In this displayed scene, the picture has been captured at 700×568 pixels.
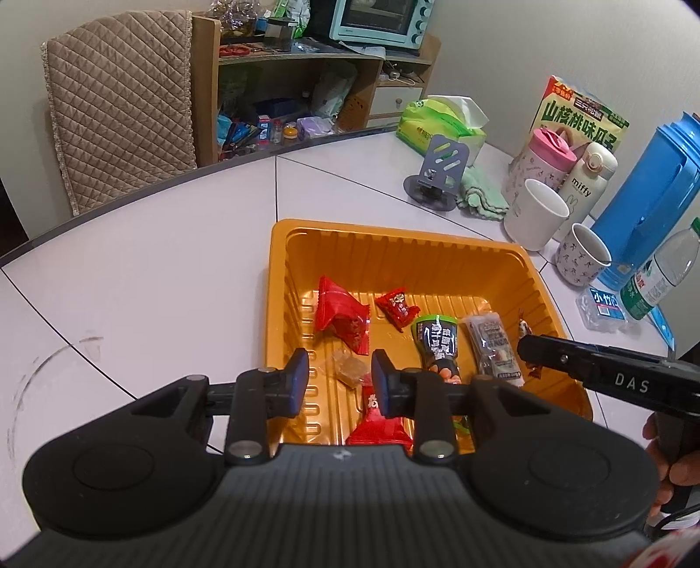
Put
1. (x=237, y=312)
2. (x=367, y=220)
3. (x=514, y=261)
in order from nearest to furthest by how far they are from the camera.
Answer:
(x=237, y=312), (x=514, y=261), (x=367, y=220)

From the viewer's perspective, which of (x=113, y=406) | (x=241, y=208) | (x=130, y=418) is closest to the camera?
(x=130, y=418)

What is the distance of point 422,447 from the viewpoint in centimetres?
6.1

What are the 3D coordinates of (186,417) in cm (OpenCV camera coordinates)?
(-3.9, 3.5, 6.9)

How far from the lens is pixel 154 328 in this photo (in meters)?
0.260

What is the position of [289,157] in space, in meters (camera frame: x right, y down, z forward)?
(-0.080, -0.181, 0.472)

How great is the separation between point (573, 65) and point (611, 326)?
92.9 cm

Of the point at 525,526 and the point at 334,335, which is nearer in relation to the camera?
the point at 525,526

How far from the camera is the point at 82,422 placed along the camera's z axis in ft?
0.615

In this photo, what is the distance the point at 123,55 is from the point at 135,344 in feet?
2.677

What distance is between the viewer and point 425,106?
20.84 inches

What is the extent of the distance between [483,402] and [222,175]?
43.3 centimetres

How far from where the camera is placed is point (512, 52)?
2.769ft

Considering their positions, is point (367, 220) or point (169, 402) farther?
point (367, 220)

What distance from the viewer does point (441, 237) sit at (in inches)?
12.21

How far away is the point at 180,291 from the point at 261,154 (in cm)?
26.7

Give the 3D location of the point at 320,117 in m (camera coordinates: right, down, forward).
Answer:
(-0.082, -0.615, 1.154)

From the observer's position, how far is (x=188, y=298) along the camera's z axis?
28.9cm

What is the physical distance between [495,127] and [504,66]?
25.3 centimetres

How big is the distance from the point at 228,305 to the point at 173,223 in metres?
0.136

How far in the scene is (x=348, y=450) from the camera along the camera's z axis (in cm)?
6.1

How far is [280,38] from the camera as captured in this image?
0.735m

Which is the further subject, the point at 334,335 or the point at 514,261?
the point at 514,261
